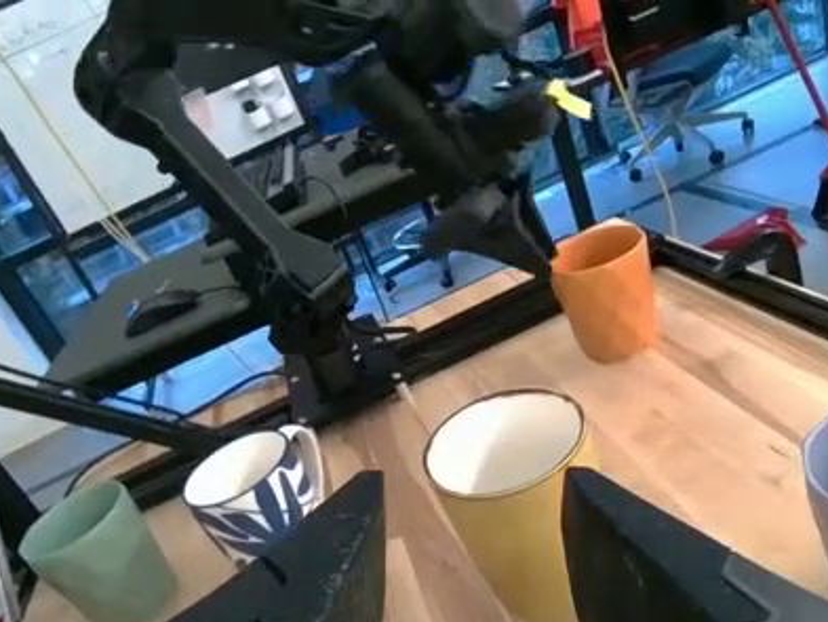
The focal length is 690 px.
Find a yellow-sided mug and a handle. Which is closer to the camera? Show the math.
Yellow-sided mug: at (506, 445), depth ≈ 39.9 cm
Handle: at (300, 433), depth ≈ 53.2 cm
Comparison: 39.9 < 53.2
Closer: yellow-sided mug
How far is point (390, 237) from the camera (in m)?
3.507
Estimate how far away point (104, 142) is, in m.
2.939
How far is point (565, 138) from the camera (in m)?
2.658
